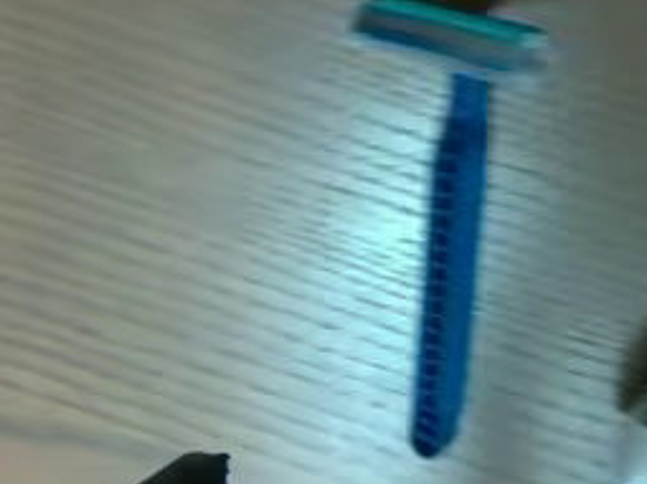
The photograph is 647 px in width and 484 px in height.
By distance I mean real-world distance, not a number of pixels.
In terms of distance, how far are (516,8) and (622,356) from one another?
9.0 cm

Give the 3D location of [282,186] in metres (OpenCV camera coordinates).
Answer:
(-0.008, -0.013, 0.197)

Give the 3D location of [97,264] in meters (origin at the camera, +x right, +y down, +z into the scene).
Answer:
(-0.054, 0.005, 0.219)

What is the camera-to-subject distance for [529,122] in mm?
175

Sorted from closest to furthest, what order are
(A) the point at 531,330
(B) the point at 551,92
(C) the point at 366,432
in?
(B) the point at 551,92 → (A) the point at 531,330 → (C) the point at 366,432

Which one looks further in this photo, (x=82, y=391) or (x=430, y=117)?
(x=82, y=391)

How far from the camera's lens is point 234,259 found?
209 mm

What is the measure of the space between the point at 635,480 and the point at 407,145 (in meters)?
0.093

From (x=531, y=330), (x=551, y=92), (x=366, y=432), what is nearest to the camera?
(x=551, y=92)

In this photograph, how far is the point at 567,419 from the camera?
0.684 ft

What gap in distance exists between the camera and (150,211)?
0.208 meters

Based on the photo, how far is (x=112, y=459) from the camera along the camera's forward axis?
249 millimetres

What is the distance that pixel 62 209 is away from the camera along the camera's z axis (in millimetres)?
214

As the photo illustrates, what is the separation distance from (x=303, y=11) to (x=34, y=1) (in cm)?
5.9

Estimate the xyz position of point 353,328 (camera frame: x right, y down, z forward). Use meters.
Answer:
(0.008, 0.021, 0.210)

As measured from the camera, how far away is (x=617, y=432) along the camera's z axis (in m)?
0.207

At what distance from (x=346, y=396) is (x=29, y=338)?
0.276 ft

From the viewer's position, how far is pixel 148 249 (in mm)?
214

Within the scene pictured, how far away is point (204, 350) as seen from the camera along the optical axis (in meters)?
0.224

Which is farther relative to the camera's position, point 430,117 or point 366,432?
point 366,432

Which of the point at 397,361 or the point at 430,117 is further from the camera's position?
the point at 397,361

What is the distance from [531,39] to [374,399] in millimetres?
106

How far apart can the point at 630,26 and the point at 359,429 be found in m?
0.126
